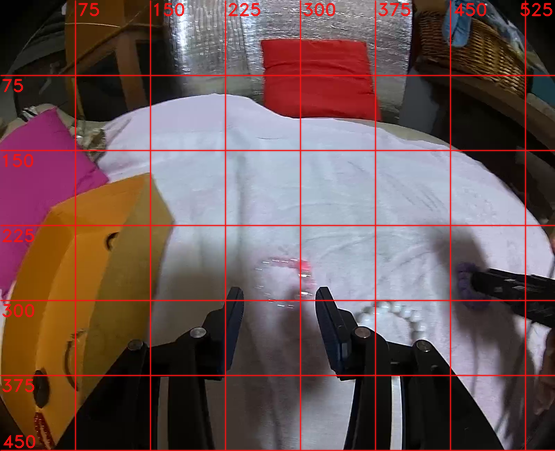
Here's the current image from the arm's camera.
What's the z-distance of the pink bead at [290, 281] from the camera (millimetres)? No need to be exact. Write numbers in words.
One hundred sixty-three millimetres
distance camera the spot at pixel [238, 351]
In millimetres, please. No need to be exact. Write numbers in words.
One hundred thirty millimetres
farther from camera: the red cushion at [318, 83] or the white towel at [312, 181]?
The red cushion
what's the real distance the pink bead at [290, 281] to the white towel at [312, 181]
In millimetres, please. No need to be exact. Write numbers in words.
One hundred forty-two millimetres
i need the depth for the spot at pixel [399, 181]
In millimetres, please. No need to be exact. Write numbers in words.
Two hundred fifty-one millimetres
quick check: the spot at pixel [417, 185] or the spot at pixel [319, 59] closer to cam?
The spot at pixel [417, 185]
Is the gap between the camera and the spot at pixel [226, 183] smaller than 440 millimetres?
Yes
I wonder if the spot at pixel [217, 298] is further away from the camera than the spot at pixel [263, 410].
Yes
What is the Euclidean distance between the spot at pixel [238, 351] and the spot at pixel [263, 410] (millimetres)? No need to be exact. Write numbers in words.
Forty-five millimetres
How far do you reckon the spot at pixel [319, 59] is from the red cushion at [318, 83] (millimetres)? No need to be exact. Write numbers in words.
One hundred twenty-one millimetres
